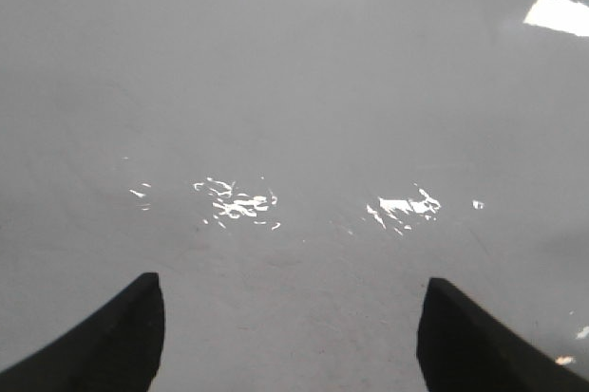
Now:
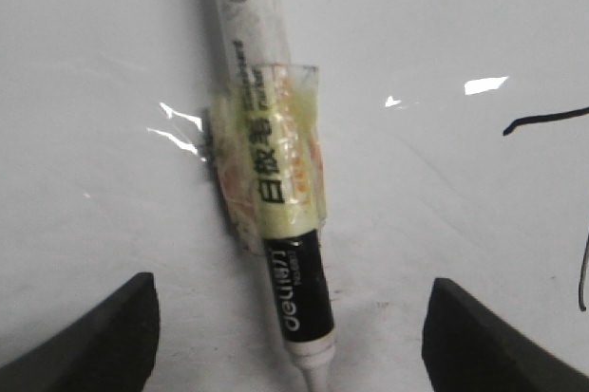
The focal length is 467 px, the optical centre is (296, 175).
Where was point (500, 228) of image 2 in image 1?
[509, 286]
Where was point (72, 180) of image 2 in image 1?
[327, 220]
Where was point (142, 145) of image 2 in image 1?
[356, 209]
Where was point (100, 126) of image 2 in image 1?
[343, 198]
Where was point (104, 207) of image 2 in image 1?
[335, 235]
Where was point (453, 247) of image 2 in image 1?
[485, 291]
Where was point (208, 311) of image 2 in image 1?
[366, 299]
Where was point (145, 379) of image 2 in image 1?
on the gripper
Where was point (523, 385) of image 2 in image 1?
on the gripper
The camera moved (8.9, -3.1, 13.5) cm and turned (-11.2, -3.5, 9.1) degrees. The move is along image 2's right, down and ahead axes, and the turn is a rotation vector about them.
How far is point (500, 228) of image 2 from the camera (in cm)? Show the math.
Same point in image 1: (509, 286)
Lens distortion: small
Corrected for the turn = (509, 286) rotated by (11.2, 3.5, -9.1) degrees = (548, 158)
Parallax in y = 158 - 228 = -70 px
Pixels from centre = 158 - 175 = -17 px
Depth = (focal length · move down - pixels from centre · move ahead) / parallax = (467 · (-3.1) - (-17) · 13.5) / (-70) = (-1447.7 - (-229.5)) / (-70) = -1218.2 / (-70) = 17.4 cm
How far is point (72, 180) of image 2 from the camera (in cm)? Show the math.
Same point in image 1: (327, 220)
Lens distortion: small
Corrected for the turn = (327, 220) rotated by (11.2, 3.5, -9.1) degrees = (355, 121)
Parallax in x = 355 - 72 = 283 px
Pixels from centre = 355 - 296 = 59 px
Depth = (focal length · move right - pixels from centre · move ahead) / parallax = (467 · 8.9 - 59 · 13.5) / 283 = (4156.3 - 796.5) / 283 = 3359.8 / 283 = 11.9 cm
